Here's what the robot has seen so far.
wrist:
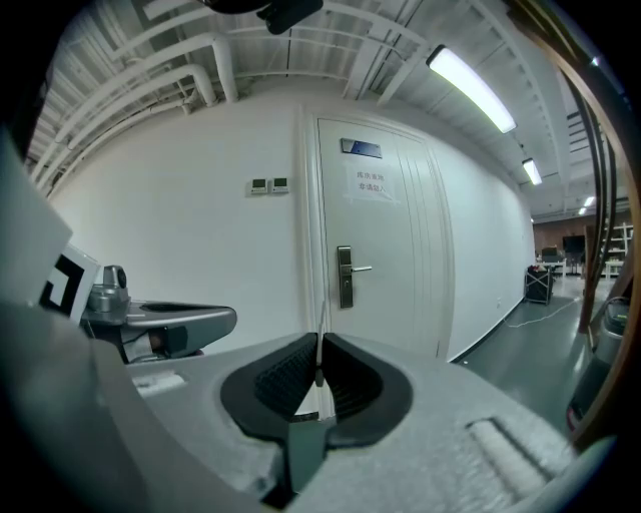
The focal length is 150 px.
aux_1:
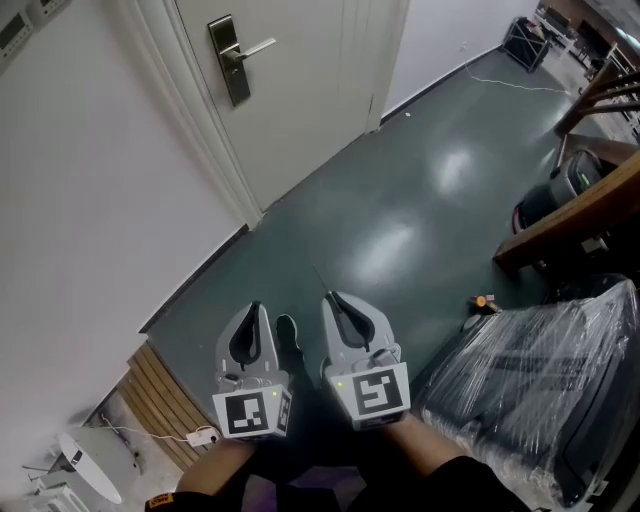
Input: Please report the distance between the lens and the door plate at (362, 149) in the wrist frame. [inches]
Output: About 31.0 inches
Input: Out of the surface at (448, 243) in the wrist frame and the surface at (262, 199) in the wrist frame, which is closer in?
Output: The surface at (262, 199) in the wrist frame
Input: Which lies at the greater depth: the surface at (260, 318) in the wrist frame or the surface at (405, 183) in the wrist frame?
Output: The surface at (405, 183) in the wrist frame
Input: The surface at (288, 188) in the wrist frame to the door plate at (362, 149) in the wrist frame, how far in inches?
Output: About 20.6 inches
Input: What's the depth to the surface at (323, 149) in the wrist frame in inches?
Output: About 29.5 inches
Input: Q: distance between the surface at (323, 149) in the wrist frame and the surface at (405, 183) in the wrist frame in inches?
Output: About 21.3 inches
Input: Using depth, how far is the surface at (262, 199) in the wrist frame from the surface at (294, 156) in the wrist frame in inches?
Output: About 11.7 inches
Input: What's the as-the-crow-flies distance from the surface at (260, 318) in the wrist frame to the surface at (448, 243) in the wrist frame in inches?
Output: About 49.8 inches
